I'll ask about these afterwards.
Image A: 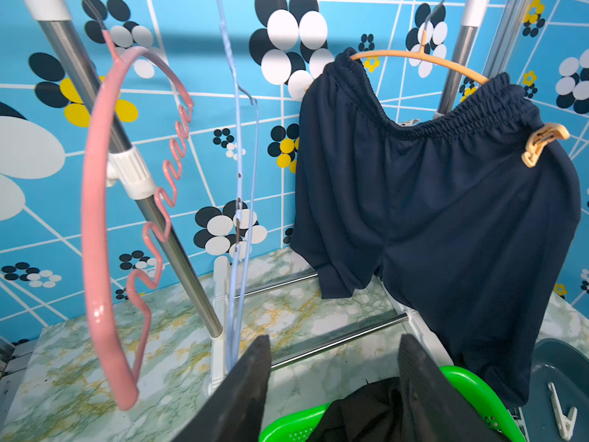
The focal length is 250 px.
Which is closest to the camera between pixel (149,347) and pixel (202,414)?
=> Pixel (202,414) is the nearer one.
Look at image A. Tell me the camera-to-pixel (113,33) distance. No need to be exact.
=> Maybe 374 mm.
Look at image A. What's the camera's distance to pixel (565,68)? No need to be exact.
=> Pixel (565,68) sits about 452 mm away.
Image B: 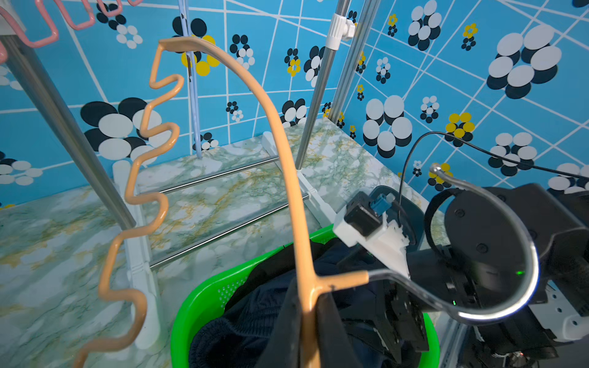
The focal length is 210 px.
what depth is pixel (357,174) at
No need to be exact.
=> Pixel (357,174) sits about 745 mm away.
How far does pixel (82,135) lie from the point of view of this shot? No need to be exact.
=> It's about 257 mm away.
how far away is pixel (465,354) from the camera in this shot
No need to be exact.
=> Around 421 mm.
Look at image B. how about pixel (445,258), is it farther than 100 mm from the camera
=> Yes.
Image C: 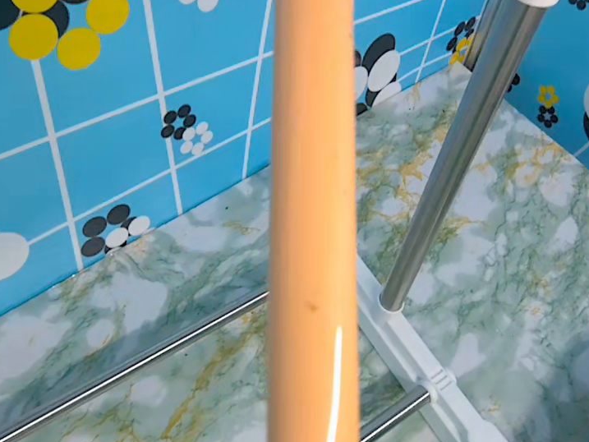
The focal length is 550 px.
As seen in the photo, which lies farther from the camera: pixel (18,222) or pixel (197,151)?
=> That would be pixel (197,151).
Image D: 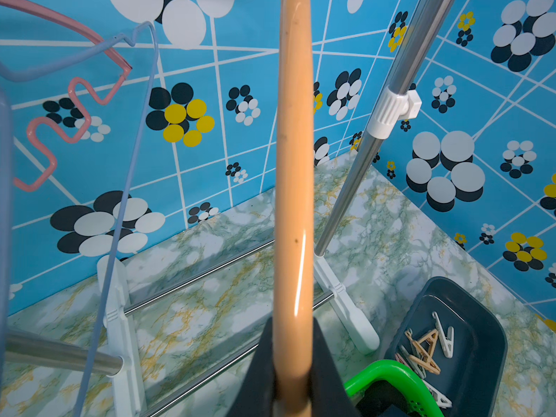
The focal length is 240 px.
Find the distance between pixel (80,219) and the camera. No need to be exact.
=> 417 mm.
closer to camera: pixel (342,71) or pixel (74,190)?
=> Pixel (74,190) is the nearer one.
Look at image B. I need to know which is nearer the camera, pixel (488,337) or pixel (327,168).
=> Pixel (488,337) is closer.
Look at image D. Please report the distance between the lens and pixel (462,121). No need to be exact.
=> It's roughly 561 mm from the lens.
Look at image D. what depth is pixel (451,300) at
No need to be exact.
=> Estimated at 524 mm.
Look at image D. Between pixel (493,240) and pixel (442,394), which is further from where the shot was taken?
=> My answer is pixel (493,240).
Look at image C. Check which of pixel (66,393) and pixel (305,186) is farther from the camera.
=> It's pixel (66,393).
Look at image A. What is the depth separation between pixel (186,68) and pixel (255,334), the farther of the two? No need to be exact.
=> Depth difference is 138 mm.
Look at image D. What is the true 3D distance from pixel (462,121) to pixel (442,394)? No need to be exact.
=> Roughly 557 mm in a straight line.
